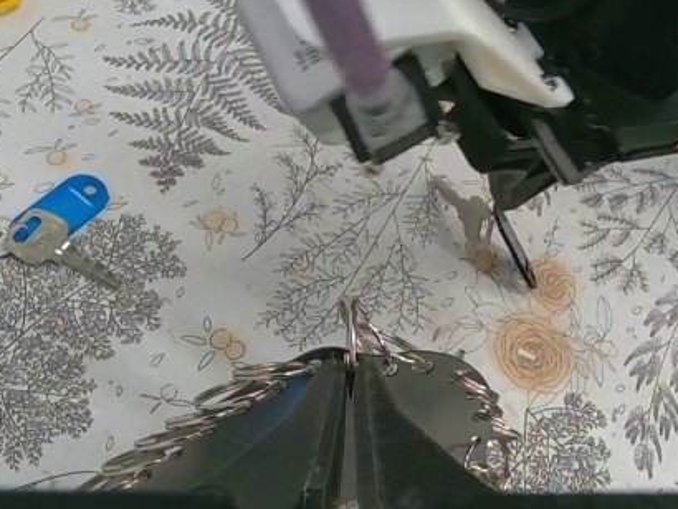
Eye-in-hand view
How far away from the viewer does the spot at (391, 37) sit? Spell it out. Answer: Fourteen centimetres
What is the distance between the camera and the spot at (391, 180)? Spell it out. Answer: Thirty-four centimetres
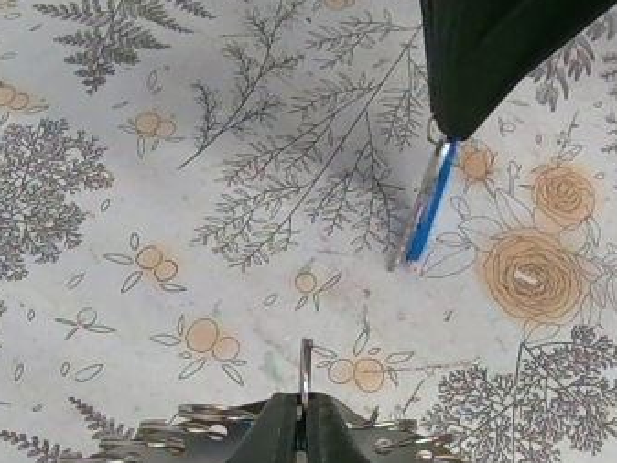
How far away from the viewer does the spot at (141, 130) sit? Spell it out. Answer: Twenty-nine centimetres
What is the distance between the camera and the spot at (319, 68)? Spell it out. Answer: Thirty-one centimetres
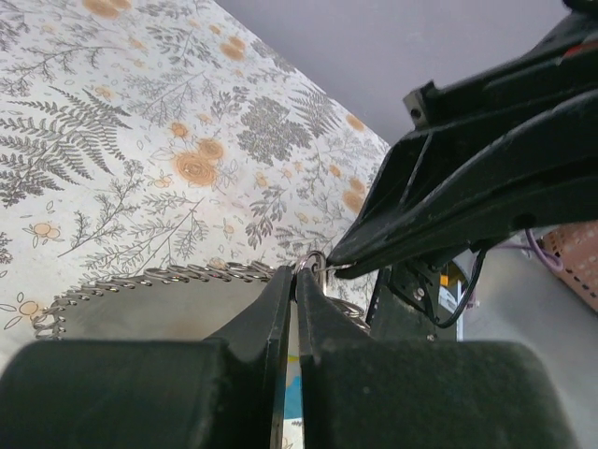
How far away from the viewer does the spot at (194, 105) sit? Spell it out. Answer: Forty-three centimetres
What is the distance between the camera and the spot at (277, 83)? Spell it out. Answer: Fifty-eight centimetres
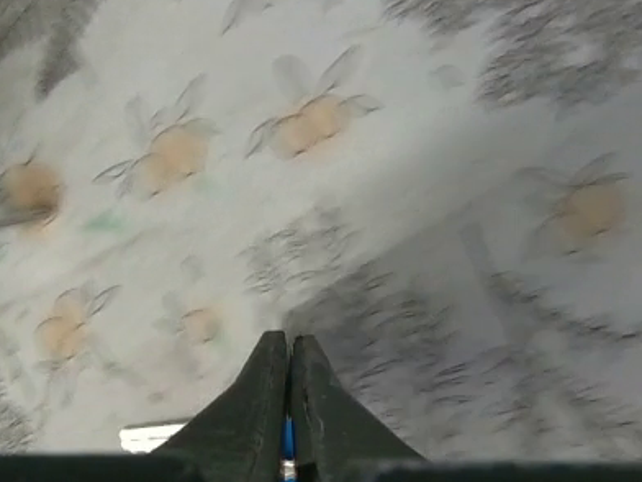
How far away from the viewer does the spot at (490, 381) sit? Spell it out. Answer: Fourteen centimetres
What is the distance between the camera and the spot at (488, 253)? Spell it out. Answer: Fourteen centimetres
